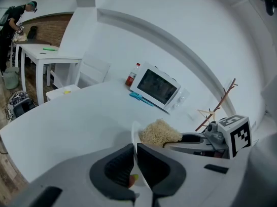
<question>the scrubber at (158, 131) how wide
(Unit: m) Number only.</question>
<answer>0.058</answer>
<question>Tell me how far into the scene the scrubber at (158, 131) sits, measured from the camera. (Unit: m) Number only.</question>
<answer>0.163</answer>
